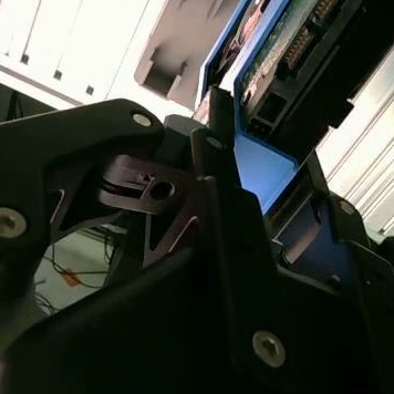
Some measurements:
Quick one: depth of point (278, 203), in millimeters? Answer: I'd say 145 mm.
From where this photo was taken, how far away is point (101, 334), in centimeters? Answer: Maybe 6.5 cm.
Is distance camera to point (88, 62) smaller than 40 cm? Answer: No.
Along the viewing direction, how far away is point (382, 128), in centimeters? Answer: About 51.9 cm.
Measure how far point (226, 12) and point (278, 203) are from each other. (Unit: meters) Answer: I'd say 0.360 m.
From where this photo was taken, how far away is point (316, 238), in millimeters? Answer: I'd say 118 mm.
